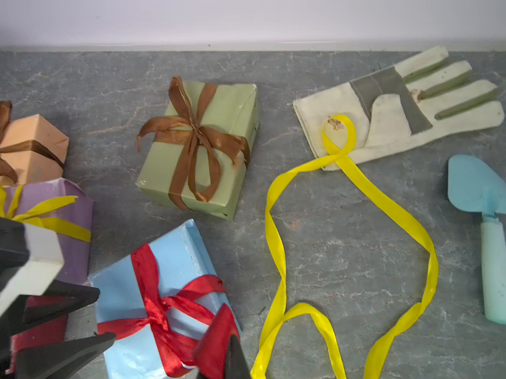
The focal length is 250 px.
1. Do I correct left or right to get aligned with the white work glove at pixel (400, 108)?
right
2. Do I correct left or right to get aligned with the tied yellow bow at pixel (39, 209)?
left
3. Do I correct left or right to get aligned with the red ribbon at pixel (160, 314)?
left
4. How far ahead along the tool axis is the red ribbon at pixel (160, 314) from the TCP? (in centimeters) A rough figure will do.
12cm
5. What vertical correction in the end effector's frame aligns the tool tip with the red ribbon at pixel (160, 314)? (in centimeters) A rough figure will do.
down 11cm
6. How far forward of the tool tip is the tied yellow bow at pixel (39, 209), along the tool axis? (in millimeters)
232mm
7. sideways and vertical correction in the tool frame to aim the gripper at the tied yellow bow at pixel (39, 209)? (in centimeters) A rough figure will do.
left 25cm, down 6cm
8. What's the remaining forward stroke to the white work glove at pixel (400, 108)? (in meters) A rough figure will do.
0.33m
